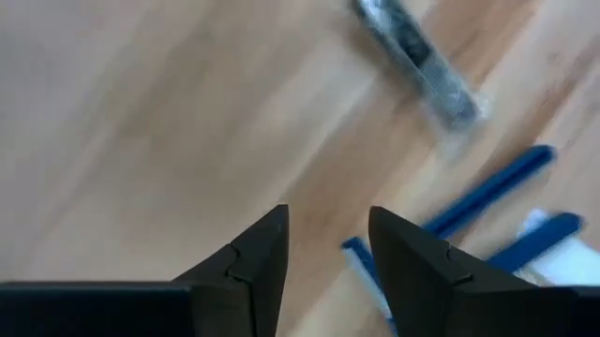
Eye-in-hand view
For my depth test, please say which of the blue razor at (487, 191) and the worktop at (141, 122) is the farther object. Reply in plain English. The blue razor is further.
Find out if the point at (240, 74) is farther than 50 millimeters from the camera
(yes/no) yes
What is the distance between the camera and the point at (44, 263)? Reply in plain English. Its depth is about 118 millimeters.
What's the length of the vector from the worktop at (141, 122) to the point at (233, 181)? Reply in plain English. Roughly 44 millimeters in a straight line.
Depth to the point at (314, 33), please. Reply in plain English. 130 millimeters or so.
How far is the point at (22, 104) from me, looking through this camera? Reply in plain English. Approximately 113 millimeters.
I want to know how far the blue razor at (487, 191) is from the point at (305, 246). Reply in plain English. About 95 millimeters.
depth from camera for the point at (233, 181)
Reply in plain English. Approximately 129 millimeters.
